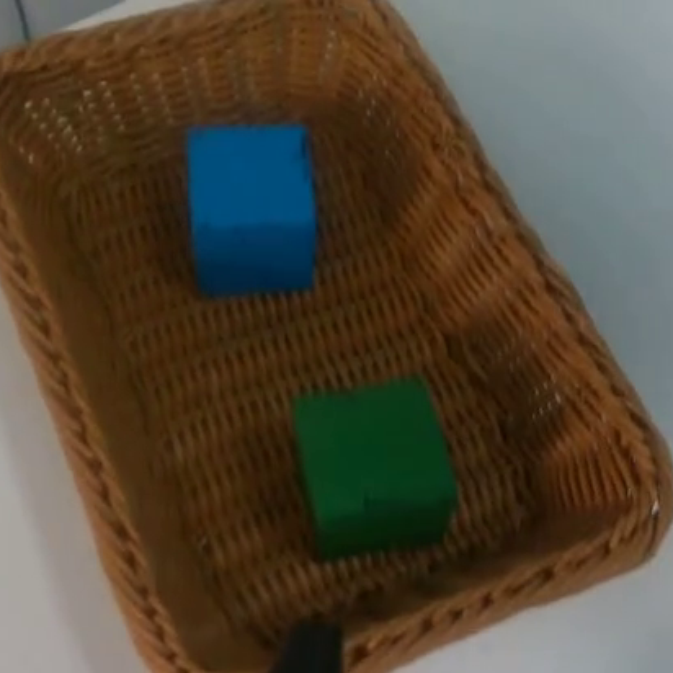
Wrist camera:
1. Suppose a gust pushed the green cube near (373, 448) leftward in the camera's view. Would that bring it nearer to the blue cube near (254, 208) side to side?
Yes
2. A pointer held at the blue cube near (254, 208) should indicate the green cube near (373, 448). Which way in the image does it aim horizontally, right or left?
Right
